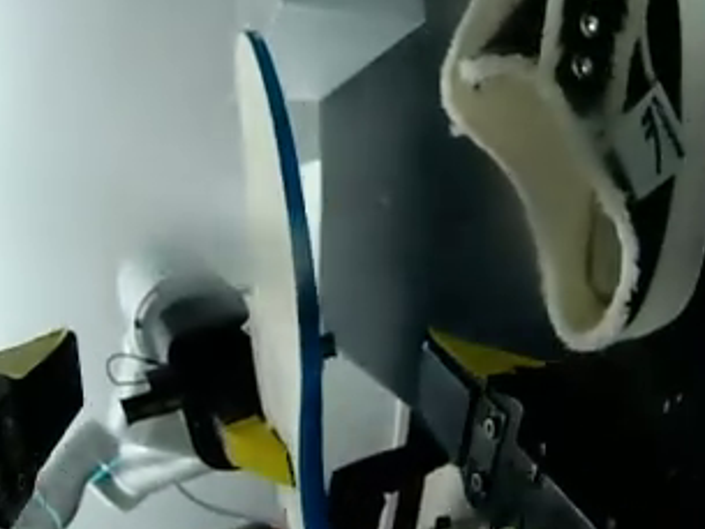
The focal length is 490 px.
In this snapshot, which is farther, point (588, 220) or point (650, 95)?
point (588, 220)

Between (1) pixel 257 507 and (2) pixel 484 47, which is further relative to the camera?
(1) pixel 257 507

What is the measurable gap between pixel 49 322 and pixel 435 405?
165.5cm

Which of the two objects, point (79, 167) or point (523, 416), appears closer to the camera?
point (523, 416)

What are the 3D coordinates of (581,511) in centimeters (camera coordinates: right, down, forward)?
(3.5, 3.8, 6.0)

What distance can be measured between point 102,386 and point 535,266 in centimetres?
157.2

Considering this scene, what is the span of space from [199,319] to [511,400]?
25.3 centimetres

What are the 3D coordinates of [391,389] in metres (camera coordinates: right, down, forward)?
(0.047, 0.139, 0.531)

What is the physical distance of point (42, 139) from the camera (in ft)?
4.38

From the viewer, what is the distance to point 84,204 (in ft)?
4.62

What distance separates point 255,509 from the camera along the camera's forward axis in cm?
170.5

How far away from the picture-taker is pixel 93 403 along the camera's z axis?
4.855 ft

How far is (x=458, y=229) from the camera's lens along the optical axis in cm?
40.0

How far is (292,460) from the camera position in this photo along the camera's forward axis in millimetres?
188

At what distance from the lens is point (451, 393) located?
4.15 inches

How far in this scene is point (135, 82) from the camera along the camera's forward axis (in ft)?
4.65

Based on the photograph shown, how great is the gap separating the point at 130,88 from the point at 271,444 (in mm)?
1537
